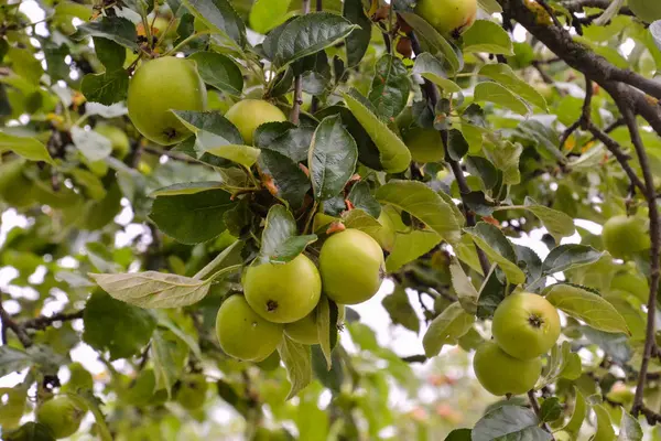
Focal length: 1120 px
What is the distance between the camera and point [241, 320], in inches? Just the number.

34.4

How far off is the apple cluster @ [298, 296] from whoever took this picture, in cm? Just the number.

82.8

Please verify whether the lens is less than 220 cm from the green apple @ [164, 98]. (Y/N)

Y

